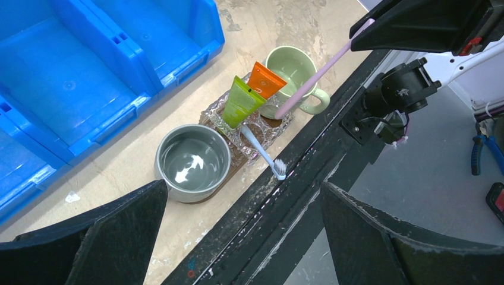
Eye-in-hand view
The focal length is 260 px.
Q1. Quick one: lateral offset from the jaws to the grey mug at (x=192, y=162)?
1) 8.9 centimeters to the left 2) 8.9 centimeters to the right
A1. 1

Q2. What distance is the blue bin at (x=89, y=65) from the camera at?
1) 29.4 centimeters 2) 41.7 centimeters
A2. 2

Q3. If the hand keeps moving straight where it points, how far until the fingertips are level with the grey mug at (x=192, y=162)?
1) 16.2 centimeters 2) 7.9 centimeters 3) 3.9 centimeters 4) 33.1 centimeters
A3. 1

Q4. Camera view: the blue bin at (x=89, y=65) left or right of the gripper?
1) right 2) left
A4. 2

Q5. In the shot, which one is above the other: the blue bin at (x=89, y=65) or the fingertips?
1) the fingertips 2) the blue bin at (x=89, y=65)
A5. 2

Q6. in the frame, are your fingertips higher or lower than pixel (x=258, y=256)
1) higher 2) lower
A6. 1

